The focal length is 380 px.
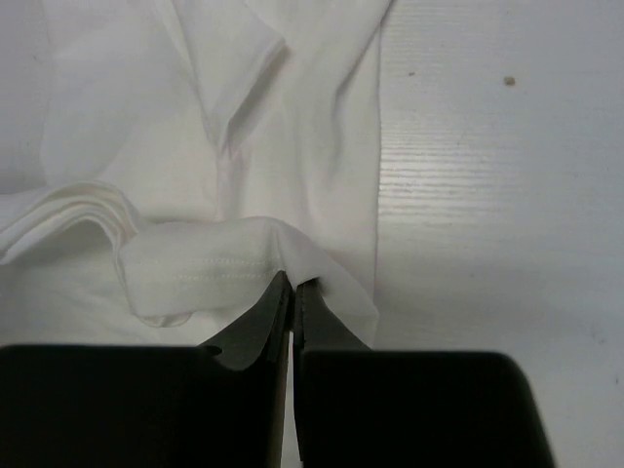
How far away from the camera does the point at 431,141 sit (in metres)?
0.23

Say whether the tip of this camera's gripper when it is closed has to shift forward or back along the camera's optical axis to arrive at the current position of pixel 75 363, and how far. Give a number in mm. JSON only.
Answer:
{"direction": "back", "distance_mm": 117}

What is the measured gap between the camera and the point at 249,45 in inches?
9.61

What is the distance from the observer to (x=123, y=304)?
0.26m

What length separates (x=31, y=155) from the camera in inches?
10.91

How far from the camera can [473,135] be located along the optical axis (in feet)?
0.73

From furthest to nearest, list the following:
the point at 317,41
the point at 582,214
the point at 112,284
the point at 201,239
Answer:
the point at 112,284, the point at 317,41, the point at 582,214, the point at 201,239

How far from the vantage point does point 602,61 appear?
20.8cm

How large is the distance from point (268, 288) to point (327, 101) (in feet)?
0.50

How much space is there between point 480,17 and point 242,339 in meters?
0.23

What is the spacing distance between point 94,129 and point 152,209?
0.07 metres

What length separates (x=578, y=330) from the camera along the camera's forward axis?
0.21 meters

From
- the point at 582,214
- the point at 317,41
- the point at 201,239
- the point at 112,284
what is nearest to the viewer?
the point at 201,239

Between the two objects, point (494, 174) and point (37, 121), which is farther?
point (37, 121)

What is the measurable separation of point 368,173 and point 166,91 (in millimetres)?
147

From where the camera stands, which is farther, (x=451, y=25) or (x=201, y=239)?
(x=451, y=25)

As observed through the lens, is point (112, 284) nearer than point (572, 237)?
No

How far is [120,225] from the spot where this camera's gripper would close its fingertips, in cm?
9.2

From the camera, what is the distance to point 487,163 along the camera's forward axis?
0.22 meters

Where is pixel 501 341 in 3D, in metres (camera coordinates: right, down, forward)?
(0.111, 0.060, 0.222)

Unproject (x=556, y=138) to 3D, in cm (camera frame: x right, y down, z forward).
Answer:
(13.8, -5.7, 21.3)

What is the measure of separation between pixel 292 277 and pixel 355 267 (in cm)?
10.4

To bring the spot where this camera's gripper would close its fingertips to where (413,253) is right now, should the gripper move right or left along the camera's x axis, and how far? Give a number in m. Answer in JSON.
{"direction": "right", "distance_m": 0.067}

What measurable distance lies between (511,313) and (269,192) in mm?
162

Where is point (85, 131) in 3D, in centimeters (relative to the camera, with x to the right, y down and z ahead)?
(-16.1, -7.7, 26.8)

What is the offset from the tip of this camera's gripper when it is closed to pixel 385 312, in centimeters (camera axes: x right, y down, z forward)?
(5.1, 2.8, 8.4)

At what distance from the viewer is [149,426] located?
3.0 centimetres
